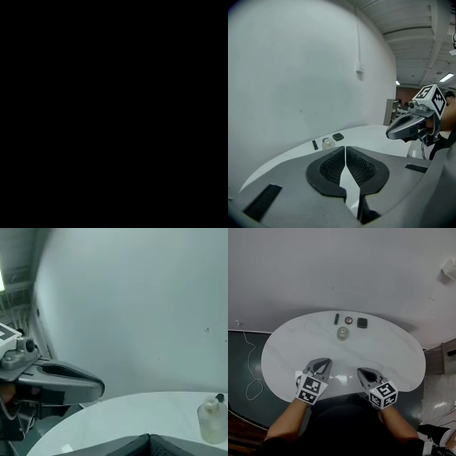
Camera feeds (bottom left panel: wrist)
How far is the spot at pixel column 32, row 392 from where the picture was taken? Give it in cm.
That's 18.2 cm.
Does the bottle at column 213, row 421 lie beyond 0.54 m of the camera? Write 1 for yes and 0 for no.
0
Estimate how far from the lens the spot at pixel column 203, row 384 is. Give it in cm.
It's about 47.5 cm away.
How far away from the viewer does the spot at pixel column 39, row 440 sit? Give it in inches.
I'd say 20.0 in.
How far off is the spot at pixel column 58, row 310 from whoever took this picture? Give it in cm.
It's 172.4 cm away.
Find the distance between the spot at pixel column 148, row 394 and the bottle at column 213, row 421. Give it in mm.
~362 mm
